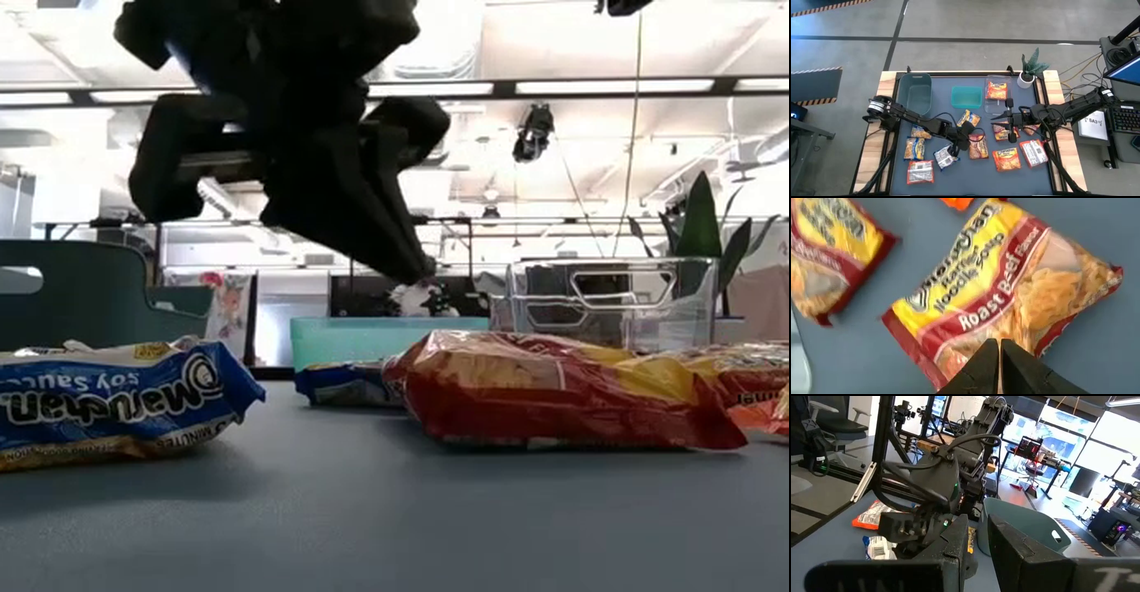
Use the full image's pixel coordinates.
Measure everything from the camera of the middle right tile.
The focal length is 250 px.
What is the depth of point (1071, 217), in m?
0.180
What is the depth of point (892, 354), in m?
0.206
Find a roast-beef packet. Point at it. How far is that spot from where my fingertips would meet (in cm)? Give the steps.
Where the fingertips would meet: at (998, 349), depth ~ 11.0 cm
Roast-beef packet: at (1002, 308), depth ~ 14.7 cm
Forward = object depth - fingertip depth = 14.7 - 11.0 = 3.7 cm
Right of the fingertips ~ 0.6 cm
Down from the fingertips ~ -1.7 cm
Total distance = sqrt(forward**2 + right**2 + down**2) = sqrt(3.7**2 + 0.6**2 + (-1.7)**2) = 4.1 cm
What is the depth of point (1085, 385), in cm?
15.3
